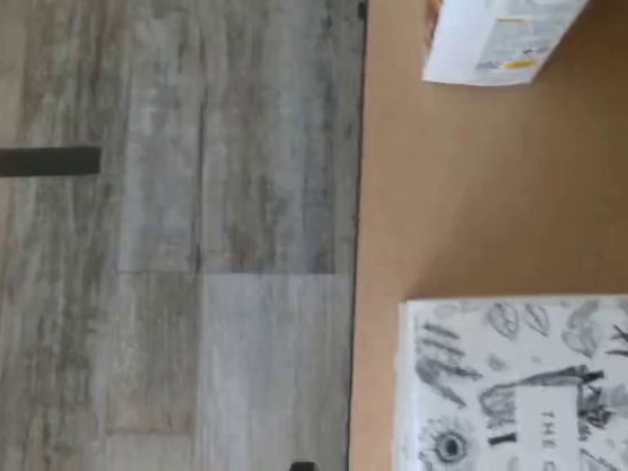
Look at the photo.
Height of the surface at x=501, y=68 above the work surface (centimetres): 3
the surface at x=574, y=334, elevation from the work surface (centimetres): 18
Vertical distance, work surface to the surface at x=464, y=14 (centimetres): 9
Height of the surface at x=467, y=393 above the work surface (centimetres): 18
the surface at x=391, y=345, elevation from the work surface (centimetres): 0
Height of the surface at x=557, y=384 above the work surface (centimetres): 18
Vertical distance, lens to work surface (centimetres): 35
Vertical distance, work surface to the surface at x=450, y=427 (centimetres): 18
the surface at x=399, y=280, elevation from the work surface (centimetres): 0
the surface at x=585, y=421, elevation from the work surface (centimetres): 19
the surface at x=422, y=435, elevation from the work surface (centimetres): 18
